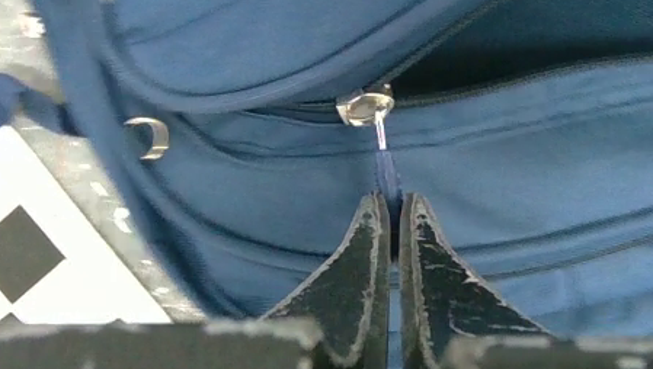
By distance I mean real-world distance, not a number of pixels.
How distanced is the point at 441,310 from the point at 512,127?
0.316 feet

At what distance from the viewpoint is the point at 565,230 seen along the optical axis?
0.555 ft

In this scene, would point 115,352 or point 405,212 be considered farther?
point 405,212

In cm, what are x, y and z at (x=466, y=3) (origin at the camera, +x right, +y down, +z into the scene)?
(3.1, -4.0, 13.3)

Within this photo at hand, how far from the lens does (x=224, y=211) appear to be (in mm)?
178

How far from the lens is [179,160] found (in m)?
0.179

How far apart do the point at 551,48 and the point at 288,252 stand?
9.5 cm

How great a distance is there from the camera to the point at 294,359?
3.5 centimetres

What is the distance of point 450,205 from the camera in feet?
0.550

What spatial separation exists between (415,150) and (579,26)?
63 mm

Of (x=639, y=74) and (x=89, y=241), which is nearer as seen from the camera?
(x=639, y=74)

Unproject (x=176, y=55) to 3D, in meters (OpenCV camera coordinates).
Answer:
(-0.036, -0.031, 0.155)

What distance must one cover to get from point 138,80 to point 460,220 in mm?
90

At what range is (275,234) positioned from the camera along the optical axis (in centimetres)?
17.4

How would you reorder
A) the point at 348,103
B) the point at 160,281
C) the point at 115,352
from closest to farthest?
the point at 115,352 < the point at 348,103 < the point at 160,281

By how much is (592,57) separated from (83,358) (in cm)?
17.0

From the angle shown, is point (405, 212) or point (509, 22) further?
point (509, 22)

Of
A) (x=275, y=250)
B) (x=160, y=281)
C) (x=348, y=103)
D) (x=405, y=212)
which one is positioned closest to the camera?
(x=405, y=212)

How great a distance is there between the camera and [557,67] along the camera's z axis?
0.162m

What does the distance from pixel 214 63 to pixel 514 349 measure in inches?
5.09

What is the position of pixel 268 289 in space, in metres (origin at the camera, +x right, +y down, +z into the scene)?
(-0.016, 0.030, 0.189)

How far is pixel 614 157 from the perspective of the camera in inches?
6.55

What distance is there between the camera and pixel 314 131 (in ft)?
0.529
